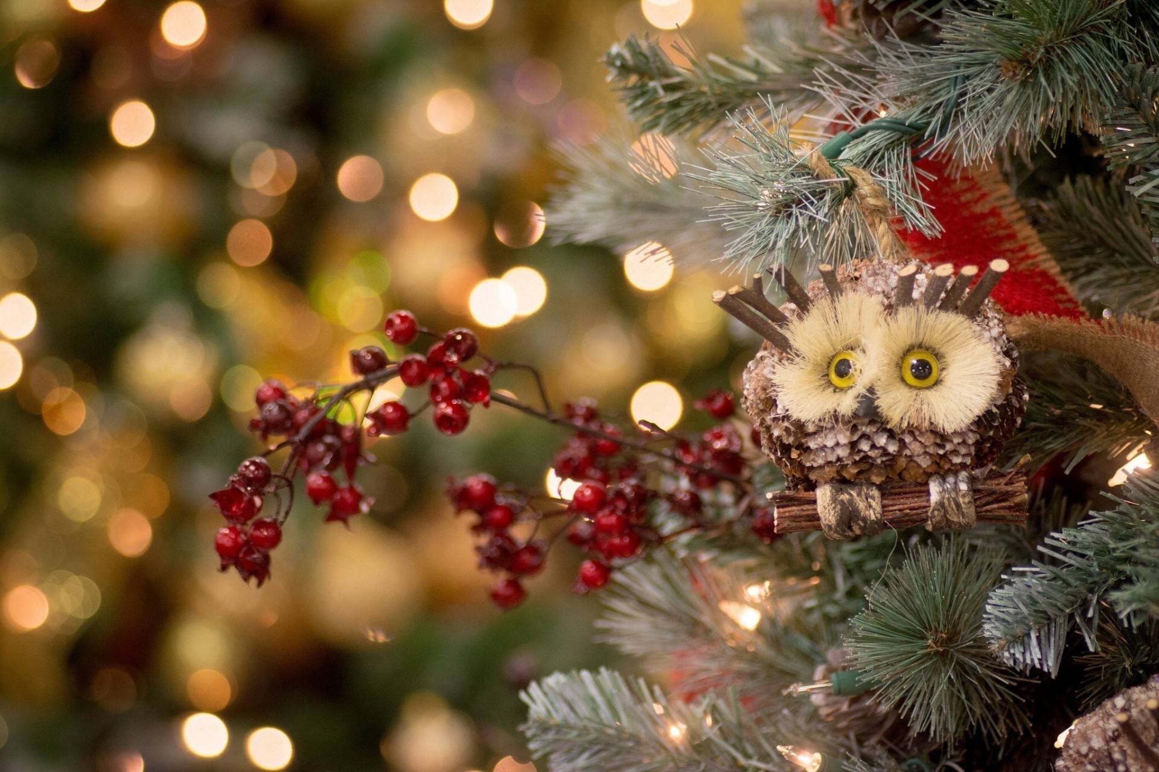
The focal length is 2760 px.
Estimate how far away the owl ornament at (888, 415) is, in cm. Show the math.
Opposite edges: (743, 399), (1026, 399)
True span ≈ 9.2 cm
Span in the image = 1026 - 743 = 283 px
Distance = focal length * true span / span in the image = 2760 * 9.2 / 283 = 89.7 cm
